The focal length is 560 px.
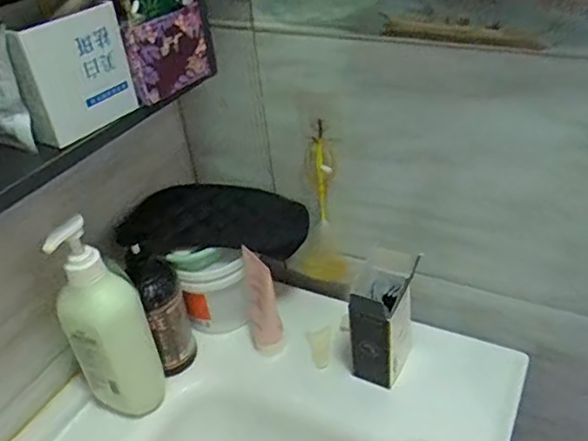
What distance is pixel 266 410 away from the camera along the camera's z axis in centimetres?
68.2

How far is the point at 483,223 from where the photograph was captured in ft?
2.121

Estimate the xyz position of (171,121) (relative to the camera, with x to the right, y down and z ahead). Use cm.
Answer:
(-16.6, -13.4, 76.1)

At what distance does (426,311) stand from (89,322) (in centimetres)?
43.3

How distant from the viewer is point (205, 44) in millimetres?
564

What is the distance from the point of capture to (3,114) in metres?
0.458

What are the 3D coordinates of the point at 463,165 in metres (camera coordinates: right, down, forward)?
(0.186, -0.061, 0.606)

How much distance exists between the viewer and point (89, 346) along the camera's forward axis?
1.926ft

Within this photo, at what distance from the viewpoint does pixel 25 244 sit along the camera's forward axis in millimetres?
622

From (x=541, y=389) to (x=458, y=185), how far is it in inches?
13.06

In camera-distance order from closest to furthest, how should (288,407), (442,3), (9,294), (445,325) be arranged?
(442,3), (9,294), (288,407), (445,325)

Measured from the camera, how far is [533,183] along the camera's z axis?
591 millimetres

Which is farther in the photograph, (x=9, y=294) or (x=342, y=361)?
(x=342, y=361)

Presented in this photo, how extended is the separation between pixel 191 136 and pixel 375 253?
31.0 cm

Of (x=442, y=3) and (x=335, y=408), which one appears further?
(x=335, y=408)

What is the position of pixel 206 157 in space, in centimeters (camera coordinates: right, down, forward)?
(-12.1, -8.8, 78.0)

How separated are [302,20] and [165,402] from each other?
0.471m

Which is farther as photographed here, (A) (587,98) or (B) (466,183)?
(B) (466,183)

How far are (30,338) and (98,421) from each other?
0.127 meters

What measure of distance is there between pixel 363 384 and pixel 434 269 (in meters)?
0.172

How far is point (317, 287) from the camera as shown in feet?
2.626

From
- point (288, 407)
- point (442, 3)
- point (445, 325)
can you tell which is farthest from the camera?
point (445, 325)

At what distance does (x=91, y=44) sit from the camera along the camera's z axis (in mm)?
463
